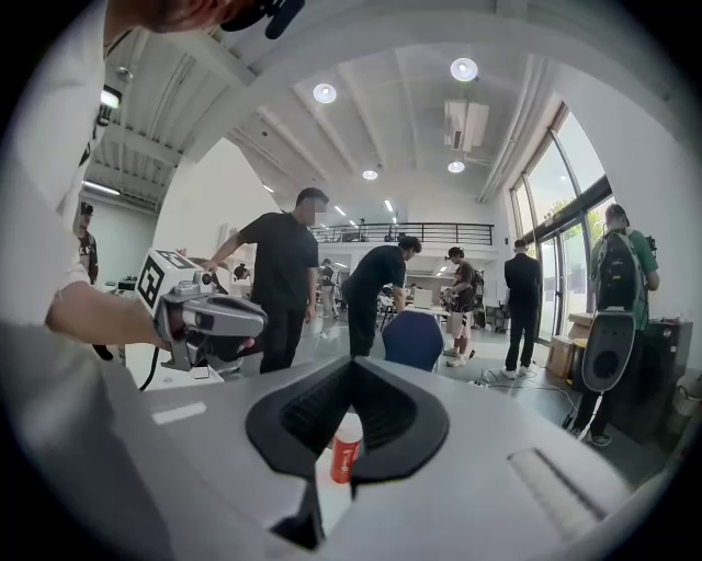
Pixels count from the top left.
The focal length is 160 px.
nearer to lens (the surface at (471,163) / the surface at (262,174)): surface at (471,163)
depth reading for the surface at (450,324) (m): 2.1
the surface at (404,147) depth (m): 4.6
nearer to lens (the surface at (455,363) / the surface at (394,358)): surface at (394,358)
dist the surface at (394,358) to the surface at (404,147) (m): 6.3
